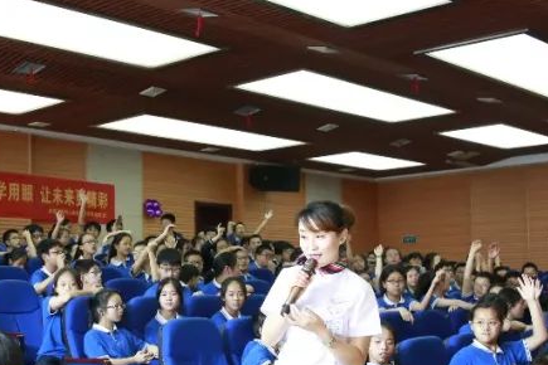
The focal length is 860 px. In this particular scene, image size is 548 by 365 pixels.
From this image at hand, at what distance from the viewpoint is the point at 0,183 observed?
39.7 ft

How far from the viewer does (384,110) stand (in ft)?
40.2

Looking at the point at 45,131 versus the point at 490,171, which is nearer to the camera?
the point at 45,131

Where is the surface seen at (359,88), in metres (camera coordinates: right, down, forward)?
(1.01, -1.13, 10.85)

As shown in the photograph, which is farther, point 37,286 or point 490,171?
point 490,171

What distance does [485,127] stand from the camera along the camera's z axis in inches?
551

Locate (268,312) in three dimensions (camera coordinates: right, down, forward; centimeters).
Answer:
(-2, 48, 315)

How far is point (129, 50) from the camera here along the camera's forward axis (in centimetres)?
876

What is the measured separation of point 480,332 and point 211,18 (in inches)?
155

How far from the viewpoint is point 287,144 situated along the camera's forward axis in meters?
14.8

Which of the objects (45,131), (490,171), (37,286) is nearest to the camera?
(37,286)

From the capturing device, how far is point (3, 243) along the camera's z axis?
10.3 m

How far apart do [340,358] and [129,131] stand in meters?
10.5

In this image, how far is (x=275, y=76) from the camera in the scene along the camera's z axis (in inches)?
395

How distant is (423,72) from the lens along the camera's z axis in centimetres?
1007

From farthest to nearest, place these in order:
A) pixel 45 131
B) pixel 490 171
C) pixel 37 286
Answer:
pixel 490 171, pixel 45 131, pixel 37 286

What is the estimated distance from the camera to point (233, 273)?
27.2ft

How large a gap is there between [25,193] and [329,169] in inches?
287

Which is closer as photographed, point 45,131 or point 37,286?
point 37,286

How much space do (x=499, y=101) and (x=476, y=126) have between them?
1.97 metres

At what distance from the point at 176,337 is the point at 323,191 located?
1345 centimetres

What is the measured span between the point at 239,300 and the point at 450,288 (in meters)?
5.67

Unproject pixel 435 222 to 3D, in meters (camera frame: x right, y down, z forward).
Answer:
(3.39, 0.88, 19.13)
